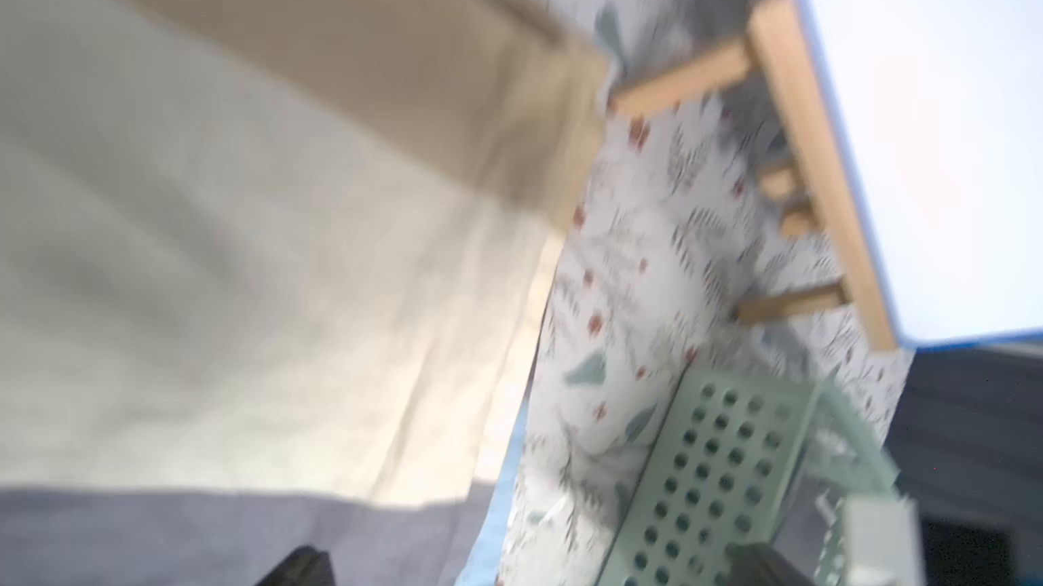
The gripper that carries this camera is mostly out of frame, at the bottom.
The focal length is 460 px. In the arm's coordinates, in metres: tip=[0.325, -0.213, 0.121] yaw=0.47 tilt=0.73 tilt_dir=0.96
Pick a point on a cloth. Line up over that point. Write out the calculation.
Cloth: pixel (157, 290)
Spot straight below the gripper: (362, 418)
Error right in the image ~ -0.056 m
Error up in the image ~ 0.050 m
Image right, in the arm's axes = (cos(yaw), sin(yaw)) = (cos(0.47), sin(0.47)) = (0.892, 0.453)
Image up, in the arm's axes = (-sin(yaw), cos(yaw)) = (-0.453, 0.892)
Move = error right * image right + error up * image up = -0.056 * (0.892, 0.453) + 0.050 * (-0.453, 0.892) = (-0.073, 0.019) m
Target = tip + move = (0.325, -0.213) + (-0.073, 0.019) = (0.252, -0.194) m
Distance to move = sqrt((-0.073)**2 + 0.019**2) = 0.075 m
Lined up before moving (within 0.02 m)? 0.075 >= 0.02, so no
